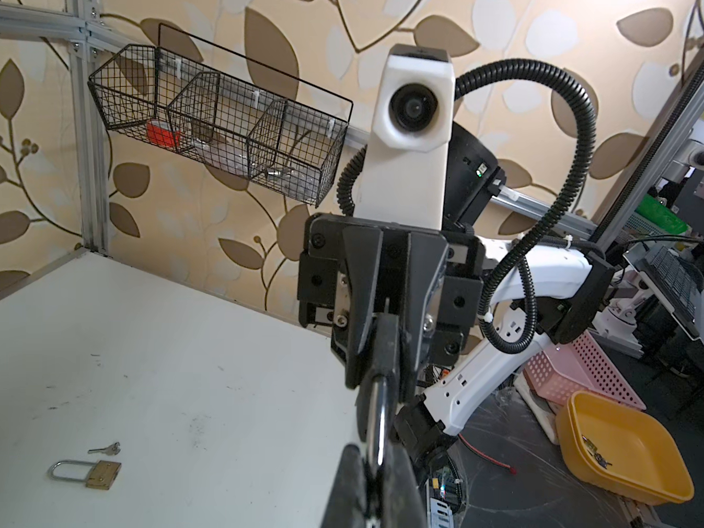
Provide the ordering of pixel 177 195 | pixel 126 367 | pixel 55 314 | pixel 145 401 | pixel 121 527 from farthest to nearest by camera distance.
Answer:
pixel 177 195 → pixel 55 314 → pixel 126 367 → pixel 145 401 → pixel 121 527

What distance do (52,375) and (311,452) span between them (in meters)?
0.413

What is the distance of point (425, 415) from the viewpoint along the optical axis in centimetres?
50.6

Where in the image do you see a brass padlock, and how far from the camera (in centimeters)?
(91, 473), 46.9 centimeters

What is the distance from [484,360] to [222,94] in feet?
2.041

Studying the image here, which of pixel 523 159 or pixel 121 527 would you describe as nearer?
pixel 121 527

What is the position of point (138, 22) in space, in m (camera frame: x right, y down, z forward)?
(-0.378, -0.403, 0.657)

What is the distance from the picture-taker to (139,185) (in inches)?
31.79

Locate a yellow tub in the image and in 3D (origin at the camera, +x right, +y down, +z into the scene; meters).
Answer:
(623, 454), at (0.590, 0.386, 0.711)

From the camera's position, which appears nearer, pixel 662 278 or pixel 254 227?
pixel 662 278

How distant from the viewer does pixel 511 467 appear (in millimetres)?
646

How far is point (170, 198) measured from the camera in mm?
808

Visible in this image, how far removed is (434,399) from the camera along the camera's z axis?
1.651 feet

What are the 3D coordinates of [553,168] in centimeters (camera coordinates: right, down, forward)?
(38.4, -17.0, 63.9)

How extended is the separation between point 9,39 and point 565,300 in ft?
2.903

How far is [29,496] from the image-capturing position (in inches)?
17.32

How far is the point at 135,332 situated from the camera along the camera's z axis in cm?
67.2

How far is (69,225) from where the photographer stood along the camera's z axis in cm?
79.1

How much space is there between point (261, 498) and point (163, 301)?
0.432m
